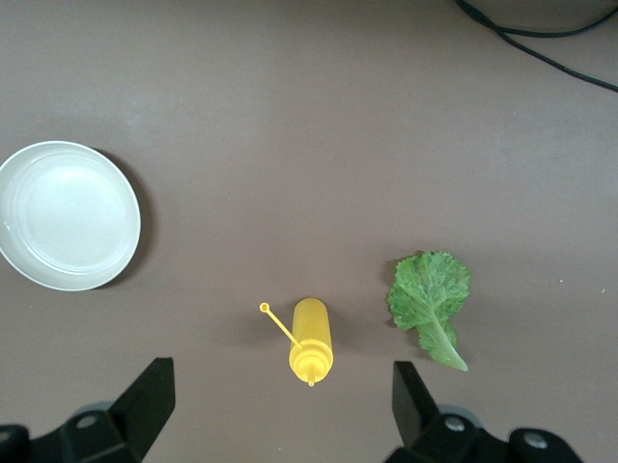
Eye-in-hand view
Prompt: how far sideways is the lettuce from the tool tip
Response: Right: 177 mm.

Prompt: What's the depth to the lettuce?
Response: 513 mm.

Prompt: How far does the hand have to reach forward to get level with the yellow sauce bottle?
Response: 213 mm.

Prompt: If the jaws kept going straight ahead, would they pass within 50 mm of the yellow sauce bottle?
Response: No.

